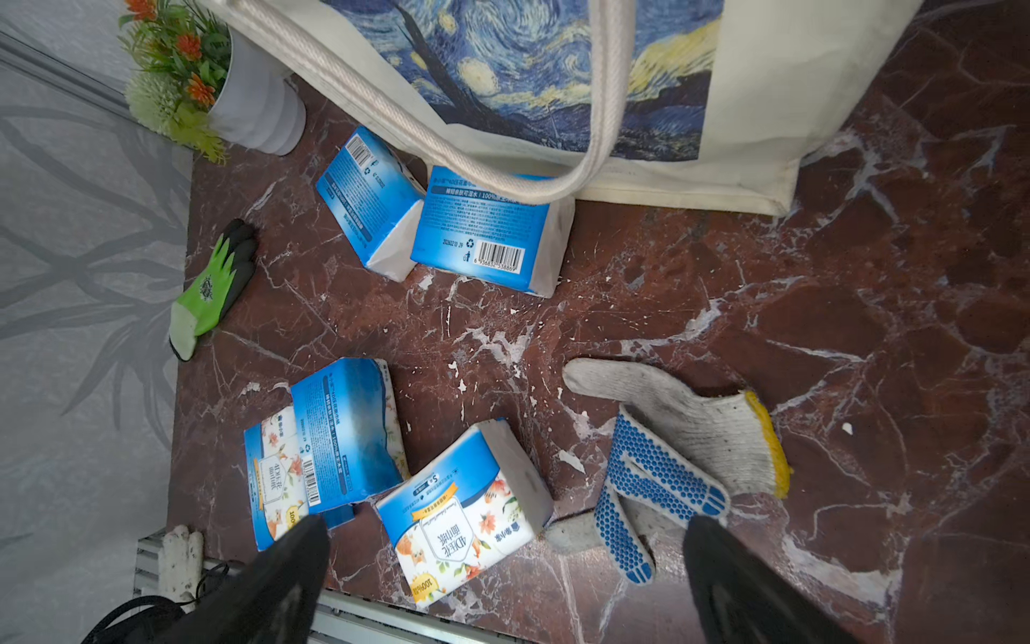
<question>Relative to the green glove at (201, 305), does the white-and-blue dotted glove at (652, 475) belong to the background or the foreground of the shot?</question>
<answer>the foreground</answer>
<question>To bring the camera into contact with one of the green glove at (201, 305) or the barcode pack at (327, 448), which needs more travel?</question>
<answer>the green glove</answer>
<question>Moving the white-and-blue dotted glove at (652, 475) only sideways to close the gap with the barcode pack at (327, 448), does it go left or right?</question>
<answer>left</answer>
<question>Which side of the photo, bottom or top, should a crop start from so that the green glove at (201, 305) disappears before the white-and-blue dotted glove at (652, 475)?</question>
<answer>top</answer>
